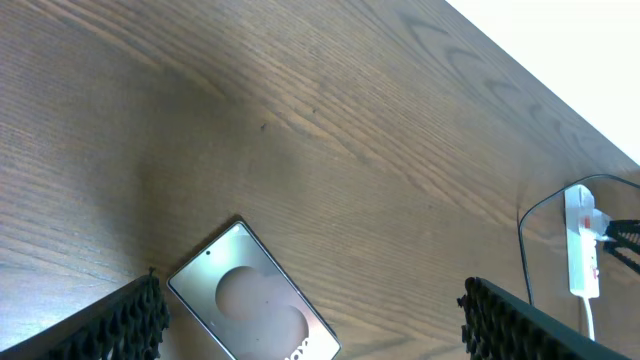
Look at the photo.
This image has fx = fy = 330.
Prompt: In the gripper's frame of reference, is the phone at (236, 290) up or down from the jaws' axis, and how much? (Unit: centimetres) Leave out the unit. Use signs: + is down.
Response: 14.3

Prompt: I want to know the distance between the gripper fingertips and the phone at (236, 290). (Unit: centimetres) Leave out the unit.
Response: 21.7

